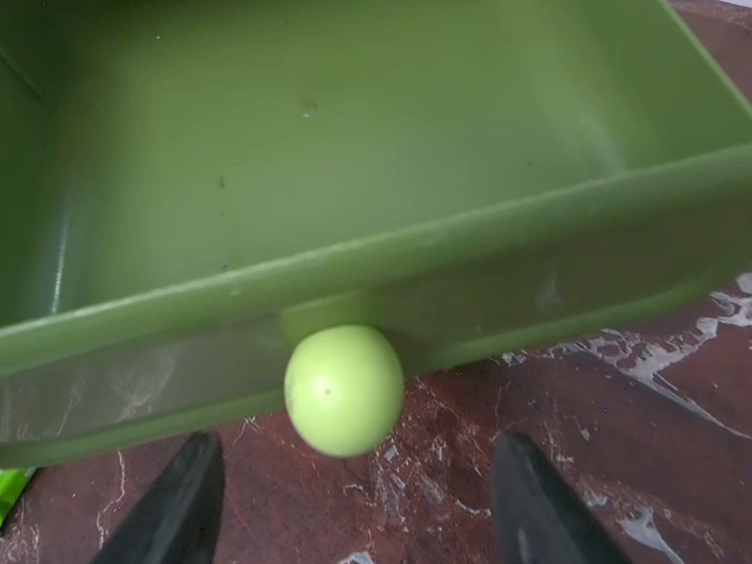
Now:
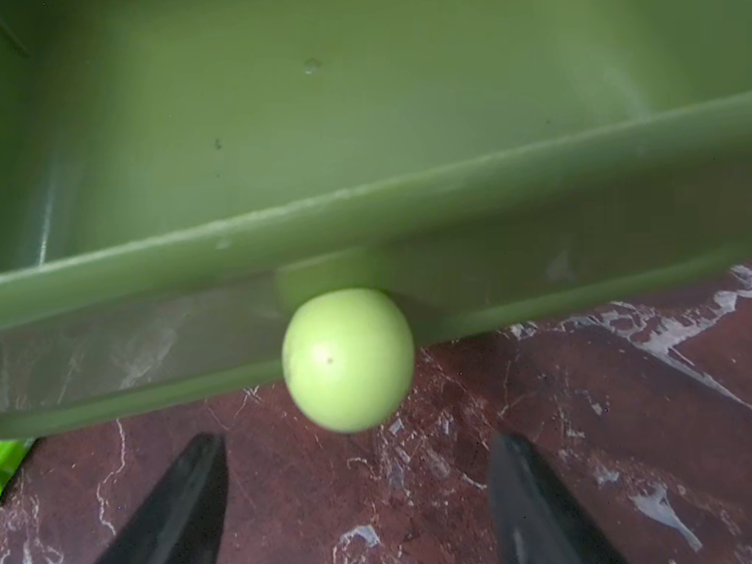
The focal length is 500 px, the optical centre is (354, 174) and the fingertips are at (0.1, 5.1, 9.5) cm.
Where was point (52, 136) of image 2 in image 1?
[67, 178]
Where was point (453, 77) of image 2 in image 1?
[440, 123]
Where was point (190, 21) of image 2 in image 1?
[196, 68]
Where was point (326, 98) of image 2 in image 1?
[323, 143]
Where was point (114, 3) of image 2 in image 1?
[122, 48]
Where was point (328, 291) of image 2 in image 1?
[326, 328]
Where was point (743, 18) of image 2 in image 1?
[697, 82]
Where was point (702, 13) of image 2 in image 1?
[658, 74]
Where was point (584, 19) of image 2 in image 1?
[559, 70]
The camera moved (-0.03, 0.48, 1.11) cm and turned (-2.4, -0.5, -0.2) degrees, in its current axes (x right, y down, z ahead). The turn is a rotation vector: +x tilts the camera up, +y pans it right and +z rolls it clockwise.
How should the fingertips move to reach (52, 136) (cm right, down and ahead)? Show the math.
In image 1: (67, 178)
Lens distortion: small, but non-square pixels can throw off triangulation
Estimated depth ≈ 15.5 cm
Right of the camera = (x − centre x) × depth / focal length = (52 − 354) × 15.5 / 500 = -9.4 cm
Down from the camera = (y − centre y) × depth / focal length = (136 − 174) × 15.5 / 500 = -1.2 cm
From the fingertips = (right, down, depth) − fingertips = (-9.4, -1.2, 15.5) − (0.1, 5.1, 9.5) = (-9.5, -6.3, 6.0) cm
Between the fingers? no
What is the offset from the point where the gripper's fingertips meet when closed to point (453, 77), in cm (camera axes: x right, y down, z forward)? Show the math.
In image 1: (440, 123)
Lens distortion: small, but non-square pixels can throw off triangulation
Estimated depth ≈ 14.9 cm
Right of the camera ≈ 3.0 cm
Down from the camera ≈ -2.7 cm
From the fingertips = (right, down, depth) − fingertips = (3.0, -2.7, 14.9) − (0.1, 5.1, 9.5) = (2.9, -7.8, 5.4) cm
Between the fingers? no
